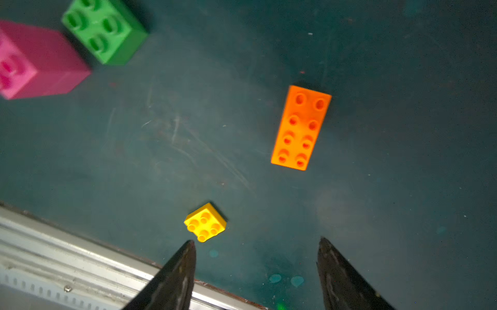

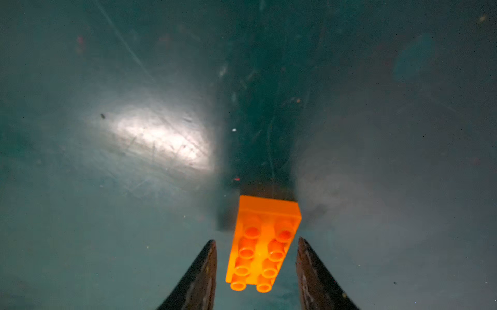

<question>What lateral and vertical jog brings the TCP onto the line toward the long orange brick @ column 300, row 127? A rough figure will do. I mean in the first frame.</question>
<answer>Right by 0.04 m, up by 0.04 m.</answer>
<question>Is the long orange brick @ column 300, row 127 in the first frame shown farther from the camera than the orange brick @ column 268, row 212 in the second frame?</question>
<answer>Yes.</answer>
